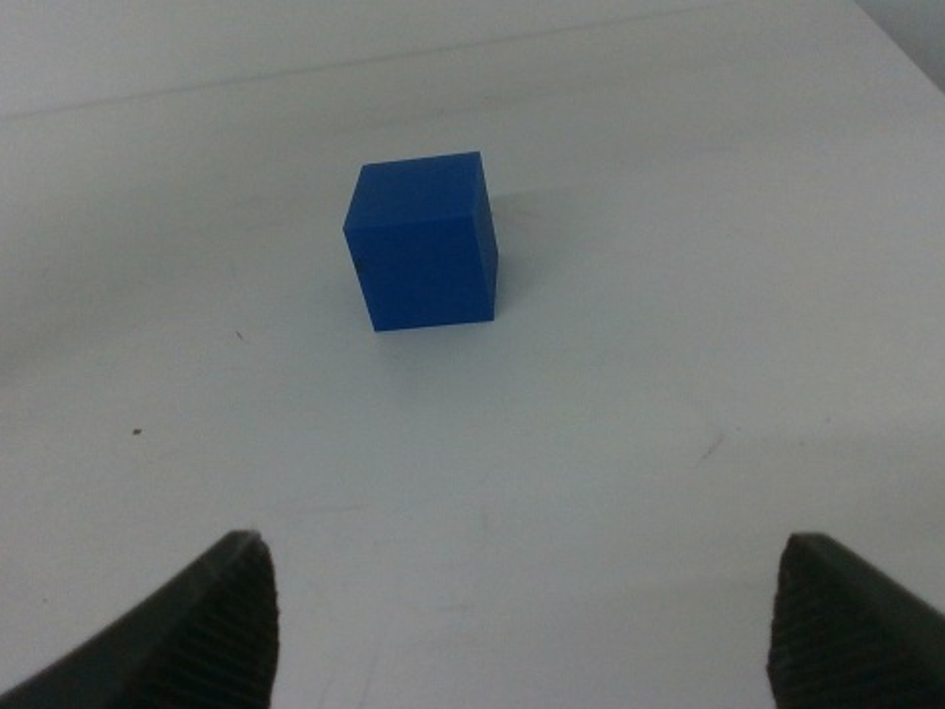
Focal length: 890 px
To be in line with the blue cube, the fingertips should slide 2.8 cm to the left.
